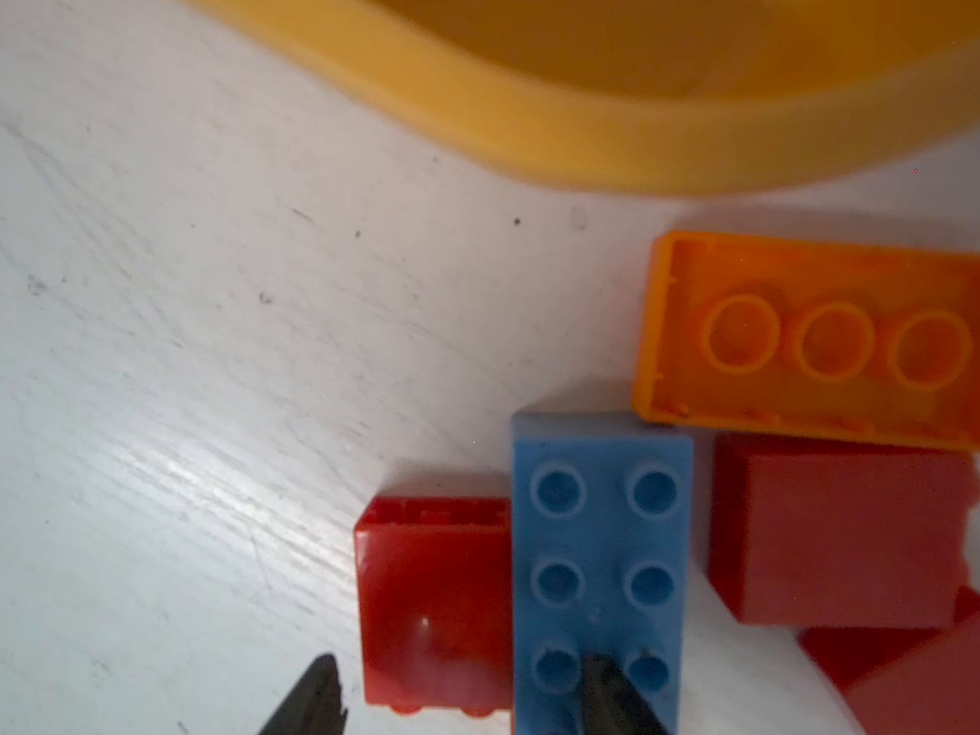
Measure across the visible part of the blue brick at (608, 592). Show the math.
True size ≈ 3.0 cm
Edge pixels: (513, 592), (683, 592)
Apparent size = 683 − 513 = 170 px
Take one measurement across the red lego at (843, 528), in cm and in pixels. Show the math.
True size ≈ 3.3 cm
Edge pixels: (838, 625), (849, 443)
Apparent size = √((849 − 838)² + (625 − 443)²) = 182 px
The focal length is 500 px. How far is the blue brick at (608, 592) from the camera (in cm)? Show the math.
Depth = focal length × true size ÷ apparent size = 500 × 3.0 ÷ 170 = 8.8 cm
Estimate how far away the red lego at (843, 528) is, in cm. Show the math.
Depth = focal length × true size ÷ apparent size = 500 × 3.3 ÷ 182 = 9.1 cm
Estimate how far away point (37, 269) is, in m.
0.113
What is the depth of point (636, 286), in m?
0.102
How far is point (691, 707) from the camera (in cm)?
11.6
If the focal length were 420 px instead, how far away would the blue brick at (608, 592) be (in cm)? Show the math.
Depth = focal length × true size ÷ apparent size = 420 × 3.0 ÷ 170 = 7.4 cm
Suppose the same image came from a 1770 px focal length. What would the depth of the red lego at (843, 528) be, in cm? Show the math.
Depth = focal length × true size ÷ apparent size = 1770 × 3.3 ÷ 182 = 32.1 cm
